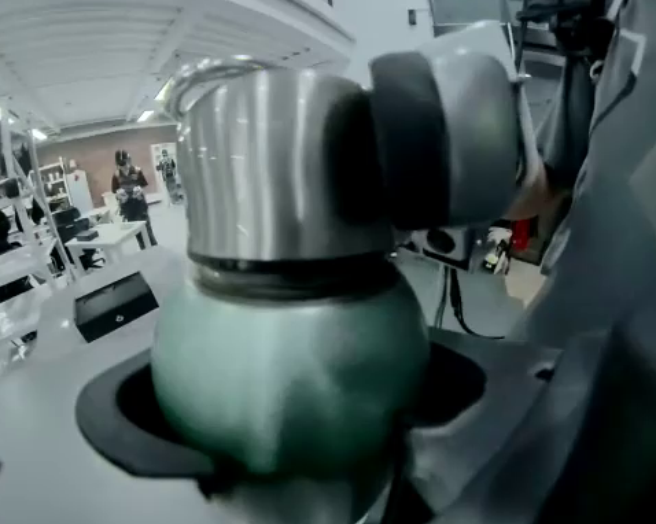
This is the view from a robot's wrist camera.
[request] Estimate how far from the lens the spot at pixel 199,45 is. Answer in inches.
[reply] 55.6
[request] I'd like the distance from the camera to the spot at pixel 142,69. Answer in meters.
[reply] 1.397
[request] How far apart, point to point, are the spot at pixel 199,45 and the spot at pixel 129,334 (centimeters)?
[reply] 327.8
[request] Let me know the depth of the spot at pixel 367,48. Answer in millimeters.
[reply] 1876
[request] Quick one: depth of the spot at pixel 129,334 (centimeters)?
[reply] 41.8
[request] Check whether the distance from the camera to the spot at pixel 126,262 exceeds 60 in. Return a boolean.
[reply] false
